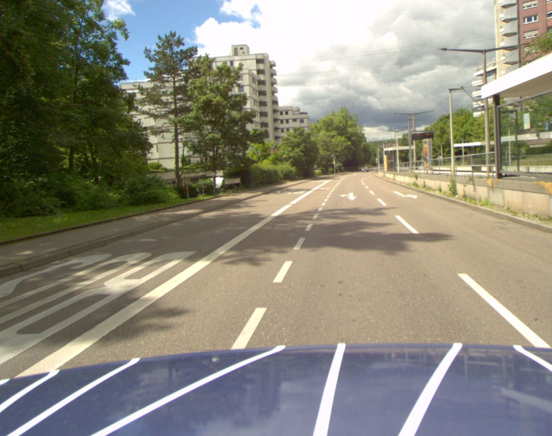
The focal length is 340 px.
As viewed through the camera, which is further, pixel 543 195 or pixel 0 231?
pixel 0 231

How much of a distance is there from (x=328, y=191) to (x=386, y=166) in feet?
81.9

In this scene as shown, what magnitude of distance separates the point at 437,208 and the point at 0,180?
1784 centimetres

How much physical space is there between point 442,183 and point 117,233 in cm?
1395

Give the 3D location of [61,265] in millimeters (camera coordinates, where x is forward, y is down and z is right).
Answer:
(7727, 826, -3957)

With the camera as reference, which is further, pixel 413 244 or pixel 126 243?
pixel 126 243

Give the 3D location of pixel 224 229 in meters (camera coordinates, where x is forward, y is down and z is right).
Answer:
(10.57, 0.29, -1.33)

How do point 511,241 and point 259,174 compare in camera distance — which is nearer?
point 511,241

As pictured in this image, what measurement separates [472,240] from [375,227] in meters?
2.79

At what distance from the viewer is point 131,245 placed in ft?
30.6

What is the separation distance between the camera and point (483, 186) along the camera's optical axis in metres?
10.8

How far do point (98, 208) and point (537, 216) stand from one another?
18489mm

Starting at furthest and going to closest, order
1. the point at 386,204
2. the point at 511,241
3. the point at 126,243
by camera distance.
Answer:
1. the point at 386,204
2. the point at 126,243
3. the point at 511,241

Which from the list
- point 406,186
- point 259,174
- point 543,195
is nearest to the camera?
point 543,195

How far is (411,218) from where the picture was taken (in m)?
10.1

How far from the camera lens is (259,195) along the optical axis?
22343mm

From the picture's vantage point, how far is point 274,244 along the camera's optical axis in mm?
8113

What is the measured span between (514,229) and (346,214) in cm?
549

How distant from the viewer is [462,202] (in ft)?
40.6

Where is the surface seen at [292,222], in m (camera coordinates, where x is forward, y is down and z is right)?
(11.13, 0.11, 0.65)

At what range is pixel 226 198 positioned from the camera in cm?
2131

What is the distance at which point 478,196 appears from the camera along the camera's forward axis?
37.1 ft

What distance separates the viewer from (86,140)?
20.9m
